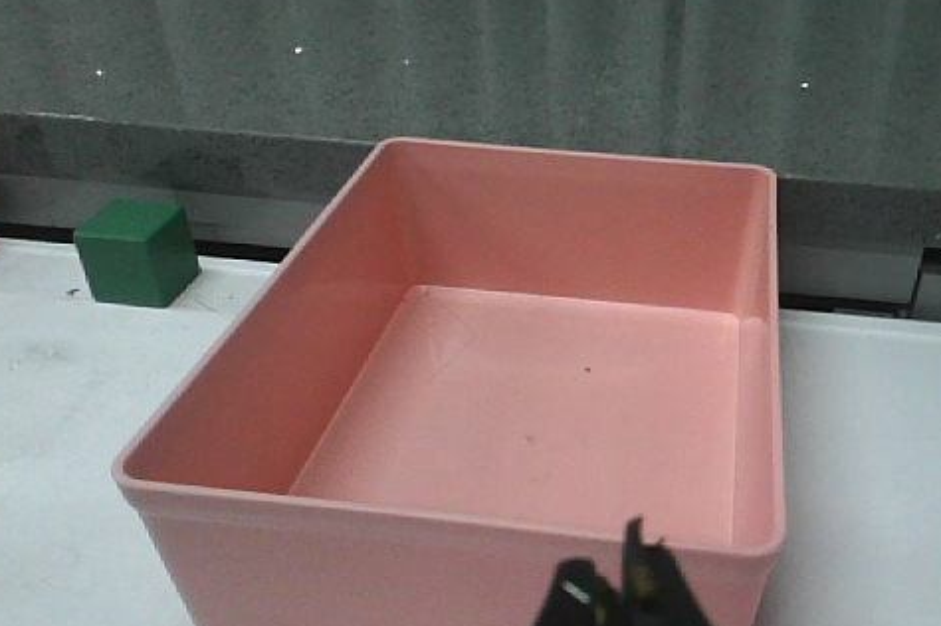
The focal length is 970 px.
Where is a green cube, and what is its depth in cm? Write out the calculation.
Location: (137, 252)
Edge pixels: (122, 198), (151, 305)
Size in the image = sqrt((151 - 122)**2 + (305 - 198)**2) = 111 px
Physical size ~ 7.4 cm
Distance from the camera = focal length * physical size / size in the image = 970 * 7.4 / 111 = 64.7 cm
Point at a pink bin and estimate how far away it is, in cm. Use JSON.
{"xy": [512, 351], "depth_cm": 58.7}
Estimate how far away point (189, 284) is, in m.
0.64
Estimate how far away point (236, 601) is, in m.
0.38
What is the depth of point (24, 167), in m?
0.66
